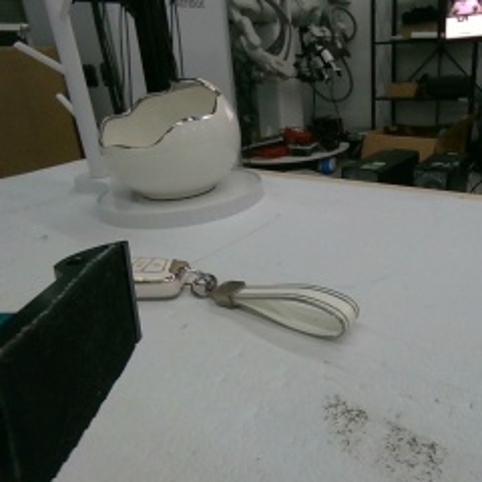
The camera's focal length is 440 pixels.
the key fob seen at 157,272 distance from viewpoint: 273 millimeters
the strap seen at 270,302 width, estimated: 22 millimeters
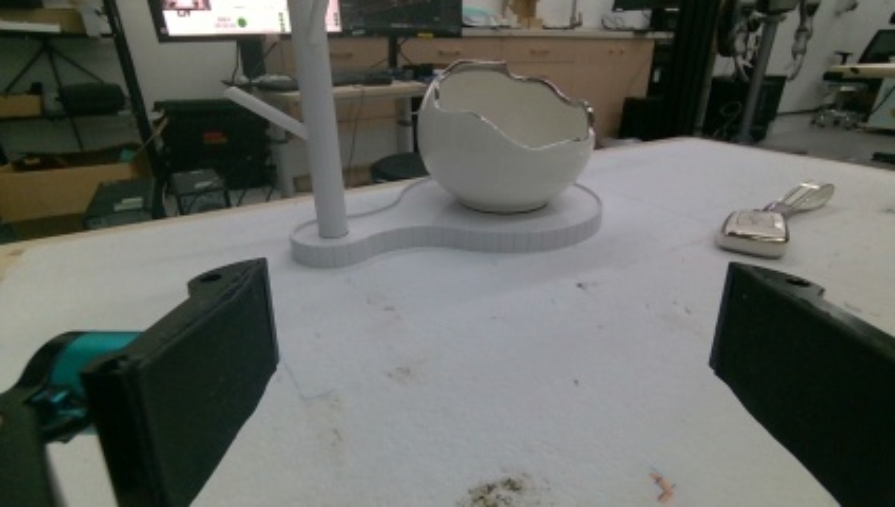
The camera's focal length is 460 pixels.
the eggshell-shaped bowl seen at 532,136 distance from viewpoint: 390 millimeters
the eggshell-shaped bowl seen at 532,136 width, estimated: 124 millimeters
